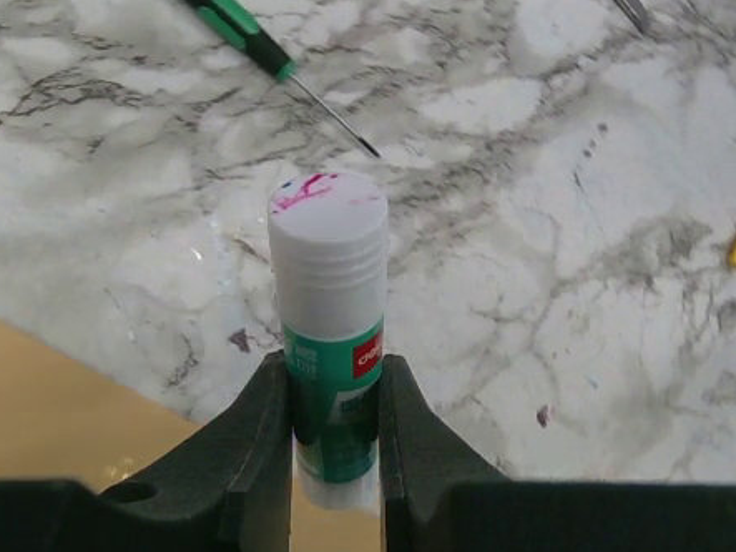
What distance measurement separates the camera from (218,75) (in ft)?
0.820

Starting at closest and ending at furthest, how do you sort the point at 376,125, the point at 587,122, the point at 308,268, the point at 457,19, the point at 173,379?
the point at 308,268 → the point at 173,379 → the point at 376,125 → the point at 457,19 → the point at 587,122

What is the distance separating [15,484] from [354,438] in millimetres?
64

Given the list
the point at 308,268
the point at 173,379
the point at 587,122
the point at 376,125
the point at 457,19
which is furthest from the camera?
the point at 587,122

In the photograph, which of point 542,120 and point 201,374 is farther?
point 542,120

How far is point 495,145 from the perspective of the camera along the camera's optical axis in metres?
0.312

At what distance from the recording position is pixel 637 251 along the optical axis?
0.352 m

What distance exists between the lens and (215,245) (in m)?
0.243

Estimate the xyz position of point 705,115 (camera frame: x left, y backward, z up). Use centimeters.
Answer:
(-20.4, -39.3, 9.7)

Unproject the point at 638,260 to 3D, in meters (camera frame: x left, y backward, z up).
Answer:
(-0.147, -0.352, 0.009)

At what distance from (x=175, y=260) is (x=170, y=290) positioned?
0.43 inches

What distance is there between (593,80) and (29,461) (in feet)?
1.037

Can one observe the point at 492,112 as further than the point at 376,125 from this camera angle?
Yes

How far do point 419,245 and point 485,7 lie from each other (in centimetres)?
12.6

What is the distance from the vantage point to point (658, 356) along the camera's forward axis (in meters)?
0.352

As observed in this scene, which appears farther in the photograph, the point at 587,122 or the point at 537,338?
the point at 587,122

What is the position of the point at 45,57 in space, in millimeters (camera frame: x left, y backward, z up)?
(110, -222, 74)

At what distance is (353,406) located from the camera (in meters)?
0.126

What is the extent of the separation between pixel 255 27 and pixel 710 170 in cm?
28.8

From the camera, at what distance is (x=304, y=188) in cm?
10.8

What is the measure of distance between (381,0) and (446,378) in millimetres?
169

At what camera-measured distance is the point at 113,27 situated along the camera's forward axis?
0.233 meters

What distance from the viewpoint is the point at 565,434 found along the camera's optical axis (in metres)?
0.315
